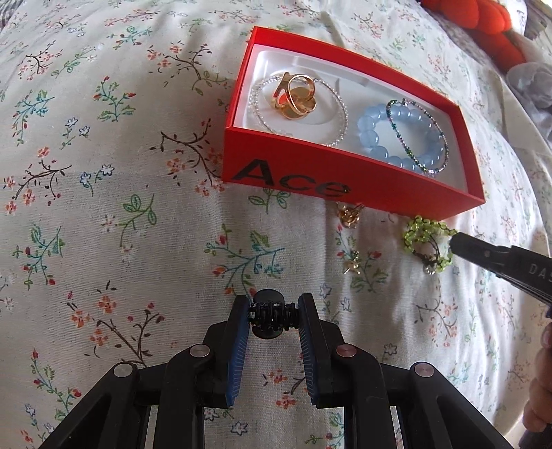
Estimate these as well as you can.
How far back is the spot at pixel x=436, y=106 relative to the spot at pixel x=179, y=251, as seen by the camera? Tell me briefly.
Estimated 3.0 centimetres.

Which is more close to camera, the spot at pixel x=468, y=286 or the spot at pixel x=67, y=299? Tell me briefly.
The spot at pixel x=67, y=299 is closer.

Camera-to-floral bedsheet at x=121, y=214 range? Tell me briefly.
12.8 centimetres from the camera.

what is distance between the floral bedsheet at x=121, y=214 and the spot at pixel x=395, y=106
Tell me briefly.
Approximately 19.6 centimetres.

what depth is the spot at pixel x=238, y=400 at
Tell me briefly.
The spot at pixel x=238, y=400 sits about 12.1 centimetres away.

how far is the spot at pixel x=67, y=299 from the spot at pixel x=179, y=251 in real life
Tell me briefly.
Approximately 7.7 centimetres.

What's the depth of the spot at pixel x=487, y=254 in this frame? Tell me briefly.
The spot at pixel x=487, y=254 sits about 14.0 centimetres away.

